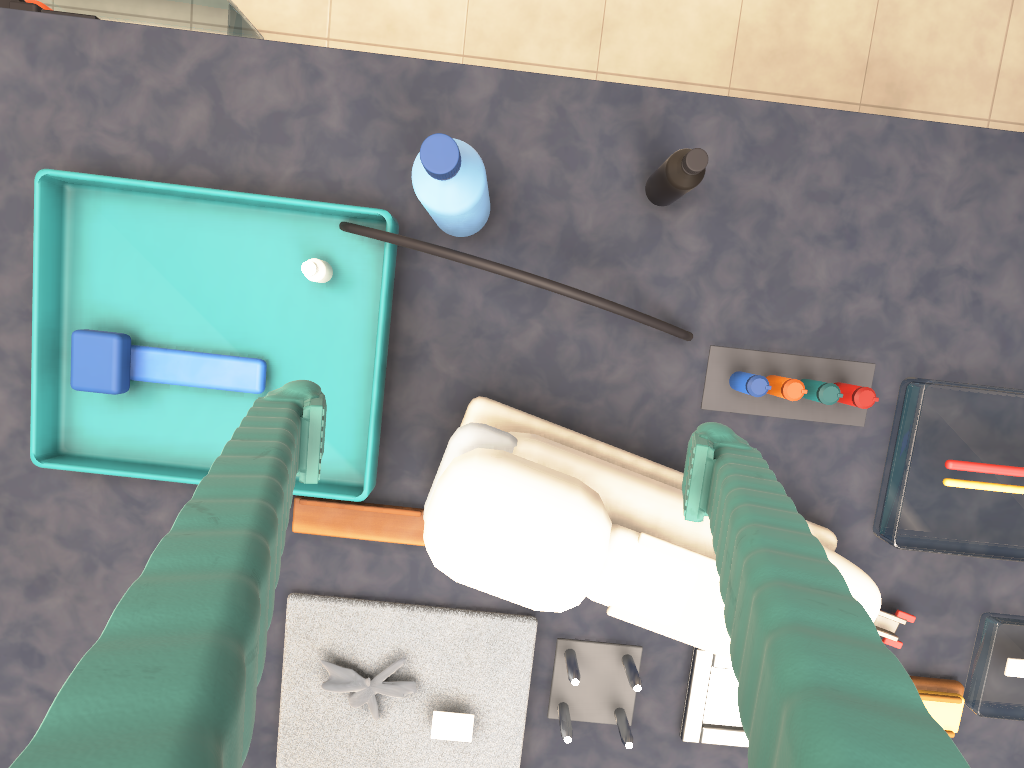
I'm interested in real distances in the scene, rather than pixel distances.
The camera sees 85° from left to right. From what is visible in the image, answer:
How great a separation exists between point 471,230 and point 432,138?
199 mm

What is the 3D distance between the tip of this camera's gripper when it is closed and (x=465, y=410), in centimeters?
43.1

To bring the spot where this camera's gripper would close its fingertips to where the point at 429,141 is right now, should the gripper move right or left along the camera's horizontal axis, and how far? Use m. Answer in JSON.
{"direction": "left", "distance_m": 0.067}

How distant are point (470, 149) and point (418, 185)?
61 millimetres

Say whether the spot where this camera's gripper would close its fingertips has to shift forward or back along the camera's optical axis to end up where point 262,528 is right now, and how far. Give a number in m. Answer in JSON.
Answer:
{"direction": "back", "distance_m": 0.172}

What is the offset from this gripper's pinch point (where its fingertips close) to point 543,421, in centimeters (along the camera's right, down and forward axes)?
(4.3, 1.5, 40.6)

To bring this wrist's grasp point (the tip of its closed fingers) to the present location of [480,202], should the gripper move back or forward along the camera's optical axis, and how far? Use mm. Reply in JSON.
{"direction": "forward", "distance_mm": 265}

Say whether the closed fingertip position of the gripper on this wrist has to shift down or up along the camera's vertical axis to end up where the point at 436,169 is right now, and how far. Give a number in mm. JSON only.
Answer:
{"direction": "up", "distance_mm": 215}

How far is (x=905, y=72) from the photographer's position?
1.371m

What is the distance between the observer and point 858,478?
29.35 inches

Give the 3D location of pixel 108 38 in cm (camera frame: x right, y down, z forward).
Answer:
(-48.8, -41.8, 67.1)

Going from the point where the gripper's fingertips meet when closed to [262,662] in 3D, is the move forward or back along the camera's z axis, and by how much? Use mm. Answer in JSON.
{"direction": "back", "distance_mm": 184}

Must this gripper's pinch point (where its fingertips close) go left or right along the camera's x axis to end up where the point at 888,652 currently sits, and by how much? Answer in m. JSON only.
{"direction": "right", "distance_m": 0.072}

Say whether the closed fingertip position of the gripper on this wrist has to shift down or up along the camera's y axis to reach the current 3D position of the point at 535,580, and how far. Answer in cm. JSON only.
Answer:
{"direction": "down", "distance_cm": 14.3}

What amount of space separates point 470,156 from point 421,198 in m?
0.062

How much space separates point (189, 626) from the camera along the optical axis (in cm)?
8.8

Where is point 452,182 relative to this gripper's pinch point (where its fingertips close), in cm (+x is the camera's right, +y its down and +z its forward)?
(-5.2, -21.7, 20.6)

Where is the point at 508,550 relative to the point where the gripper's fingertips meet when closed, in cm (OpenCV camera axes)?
(0.0, 11.5, 19.0)

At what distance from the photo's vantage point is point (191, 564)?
107 mm

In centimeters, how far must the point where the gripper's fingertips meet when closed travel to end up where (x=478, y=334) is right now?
42.9
